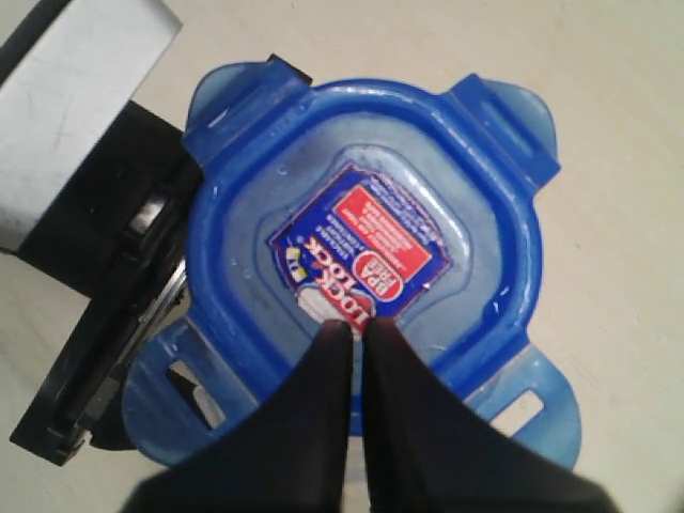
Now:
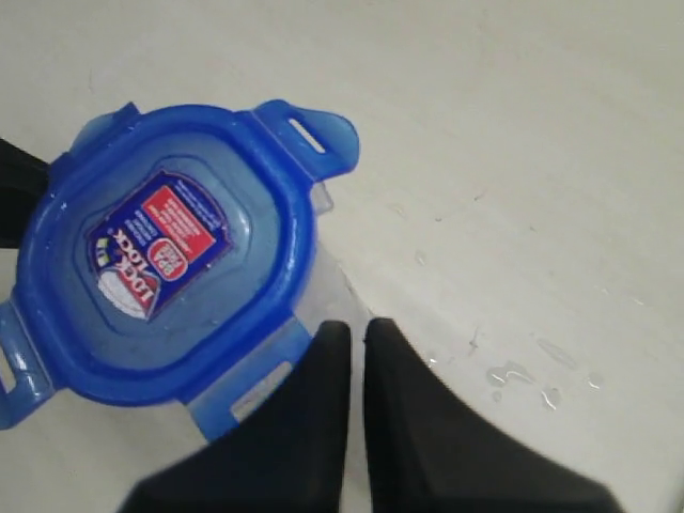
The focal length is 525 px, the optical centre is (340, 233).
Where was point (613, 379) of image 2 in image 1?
[630, 399]
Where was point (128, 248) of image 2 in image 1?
[327, 261]
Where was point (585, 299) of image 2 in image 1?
[616, 320]
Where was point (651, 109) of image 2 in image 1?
out of view
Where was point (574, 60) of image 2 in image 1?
[642, 80]
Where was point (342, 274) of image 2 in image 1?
hidden
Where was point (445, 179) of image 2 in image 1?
hidden
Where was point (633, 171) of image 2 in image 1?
[678, 206]
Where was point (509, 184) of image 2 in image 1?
[563, 193]
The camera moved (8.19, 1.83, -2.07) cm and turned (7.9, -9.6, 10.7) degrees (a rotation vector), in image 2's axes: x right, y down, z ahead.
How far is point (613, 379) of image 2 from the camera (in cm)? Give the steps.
Match in image 1: (630, 399)
Lens distortion: small
Corrected for the turn = (630, 399) rotated by (-7.9, 9.6, -10.7) degrees = (817, 432)
Parallax in x = 817 − 613 = 204 px
Pixels from centre = 817 − 340 = 477 px
Depth = (focal length × move right − pixels from centre × move ahead) ÷ parallax = (525 × 8.19 − 477 × (-2.07)) ÷ 204 = (4299.75 − (-987.39)) ÷ 204 = 5287.14 ÷ 204 = 25.9 cm
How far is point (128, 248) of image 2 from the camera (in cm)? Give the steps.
Match in image 1: (327, 261)
Lens distortion: small
Corrected for the turn = (327, 261) rotated by (-7.9, 9.6, -10.7) degrees = (428, 329)
Parallax in x = 428 − 128 = 300 px
Pixels from centre = 428 − 340 = 88 px
Depth = (focal length × move right − pixels from centre × move ahead) ÷ parallax = (525 × 8.19 − 88 × (-2.07)) ÷ 300 = (4299.75 − (-182.16)) ÷ 300 = 4481.91 ÷ 300 = 14.9 cm
